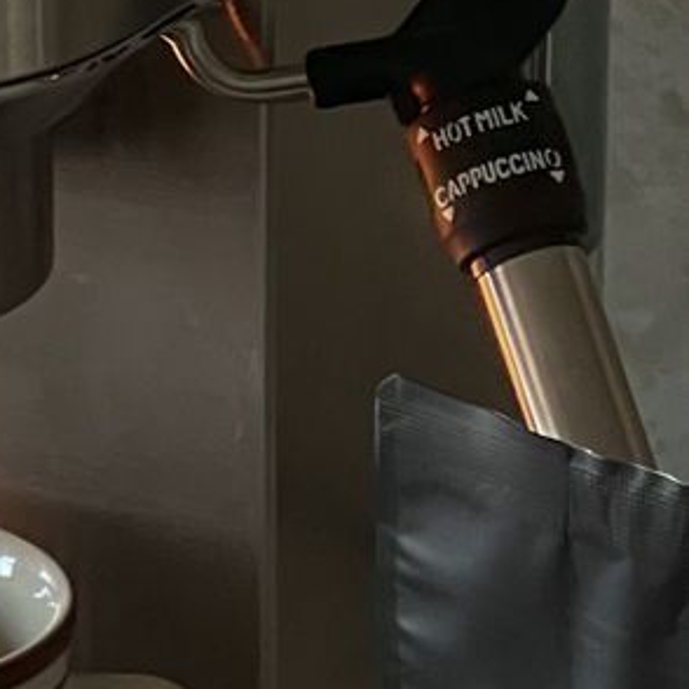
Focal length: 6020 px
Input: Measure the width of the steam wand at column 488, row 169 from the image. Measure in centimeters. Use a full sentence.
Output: To grasp the steam wand at column 488, row 169, the gripper must open about 2.1 centimeters.
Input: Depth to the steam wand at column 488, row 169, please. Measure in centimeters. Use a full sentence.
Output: The estimated depth of the steam wand at column 488, row 169 from the camera is 84.8 centimeters.
